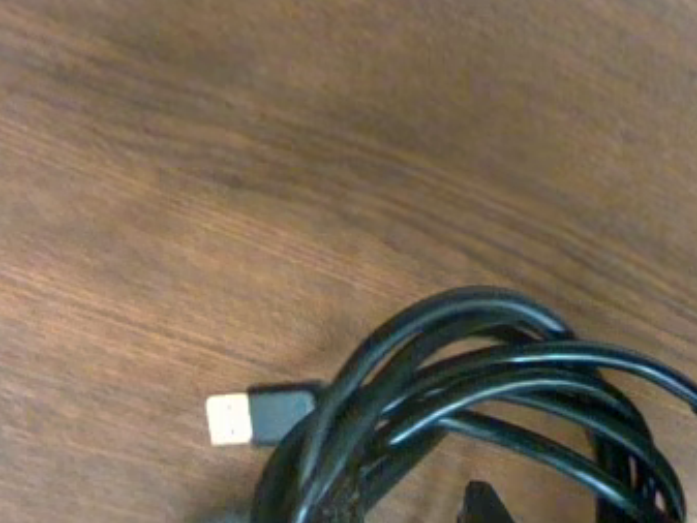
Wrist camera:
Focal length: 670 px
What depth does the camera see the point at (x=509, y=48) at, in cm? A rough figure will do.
31 centimetres or so.
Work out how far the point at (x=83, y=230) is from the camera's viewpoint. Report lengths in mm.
That's 264 millimetres.
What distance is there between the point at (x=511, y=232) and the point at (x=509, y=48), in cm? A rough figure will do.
Close to 9 centimetres.
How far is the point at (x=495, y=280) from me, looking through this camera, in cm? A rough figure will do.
The point at (x=495, y=280) sits about 29 centimetres away.
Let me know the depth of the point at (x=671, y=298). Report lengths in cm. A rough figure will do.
31 centimetres or so.
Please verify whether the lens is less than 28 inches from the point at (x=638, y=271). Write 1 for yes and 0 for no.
1
